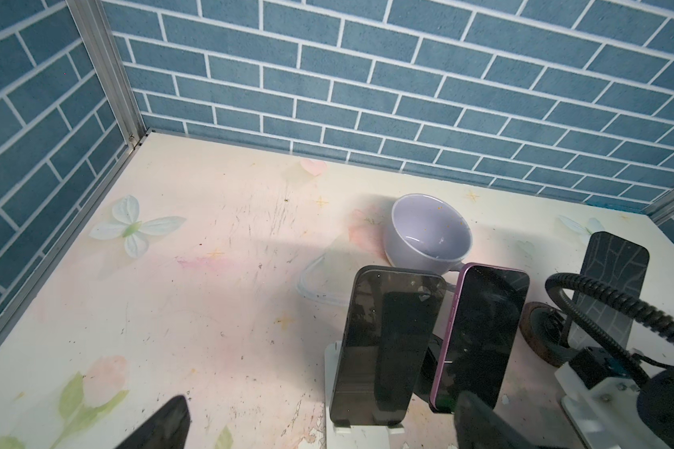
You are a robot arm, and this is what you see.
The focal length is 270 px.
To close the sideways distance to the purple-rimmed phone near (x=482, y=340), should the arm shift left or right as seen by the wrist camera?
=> right
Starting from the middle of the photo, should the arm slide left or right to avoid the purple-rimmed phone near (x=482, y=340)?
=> left
